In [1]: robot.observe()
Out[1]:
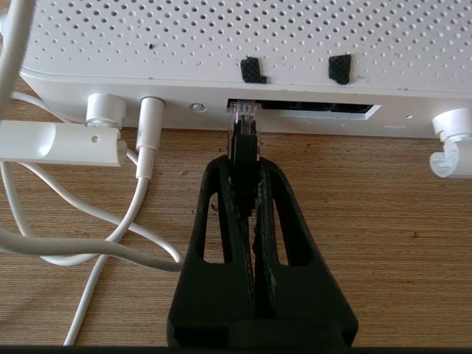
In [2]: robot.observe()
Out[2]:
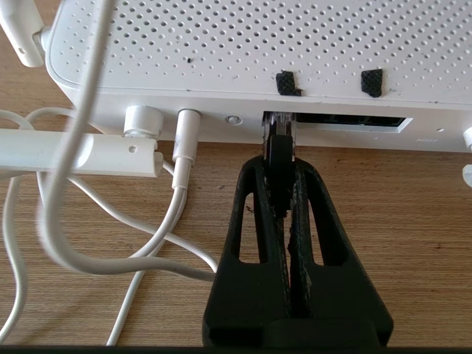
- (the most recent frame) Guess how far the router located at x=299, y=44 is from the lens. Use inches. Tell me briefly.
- Depth: 4.5 inches.
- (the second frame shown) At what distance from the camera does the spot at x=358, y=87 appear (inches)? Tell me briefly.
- 4.3 inches or so.
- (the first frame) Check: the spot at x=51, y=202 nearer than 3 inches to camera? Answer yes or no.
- no
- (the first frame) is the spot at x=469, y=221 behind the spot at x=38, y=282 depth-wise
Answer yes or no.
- yes
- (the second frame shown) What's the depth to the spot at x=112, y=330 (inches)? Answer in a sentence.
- It's 5.2 inches away.
